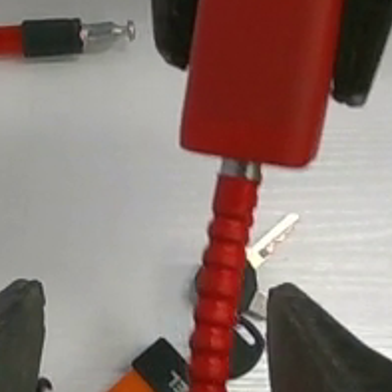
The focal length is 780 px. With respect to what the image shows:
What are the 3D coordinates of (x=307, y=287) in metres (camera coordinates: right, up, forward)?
(0.046, -0.038, 0.323)

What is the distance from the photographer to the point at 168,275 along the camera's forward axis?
0.316 metres

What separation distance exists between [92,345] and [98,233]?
0.150 feet

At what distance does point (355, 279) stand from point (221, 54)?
0.246 metres

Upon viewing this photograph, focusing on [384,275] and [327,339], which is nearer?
[327,339]

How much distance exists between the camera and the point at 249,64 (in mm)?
94

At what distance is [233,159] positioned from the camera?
0.097 meters

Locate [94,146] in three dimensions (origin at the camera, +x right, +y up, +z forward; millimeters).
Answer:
(-44, 21, 332)

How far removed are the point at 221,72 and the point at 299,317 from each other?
0.044m

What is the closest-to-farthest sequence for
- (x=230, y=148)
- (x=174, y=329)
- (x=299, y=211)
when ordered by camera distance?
(x=230, y=148)
(x=174, y=329)
(x=299, y=211)

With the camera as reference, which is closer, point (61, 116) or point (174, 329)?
point (174, 329)

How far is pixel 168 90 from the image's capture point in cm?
34.4

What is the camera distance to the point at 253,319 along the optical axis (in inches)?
12.36

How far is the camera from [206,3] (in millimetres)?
95

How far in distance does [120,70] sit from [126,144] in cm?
3.5

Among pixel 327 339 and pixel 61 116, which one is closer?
pixel 327 339

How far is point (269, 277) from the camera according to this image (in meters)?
0.322

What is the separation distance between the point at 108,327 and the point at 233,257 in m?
0.214

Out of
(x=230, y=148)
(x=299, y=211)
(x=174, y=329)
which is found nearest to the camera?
(x=230, y=148)

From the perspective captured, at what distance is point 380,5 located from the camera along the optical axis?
0.321 ft

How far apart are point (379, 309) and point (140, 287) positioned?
0.099 metres

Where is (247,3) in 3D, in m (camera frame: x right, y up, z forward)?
(0.006, 0.023, 0.093)

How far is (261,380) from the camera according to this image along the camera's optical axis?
1.007 feet
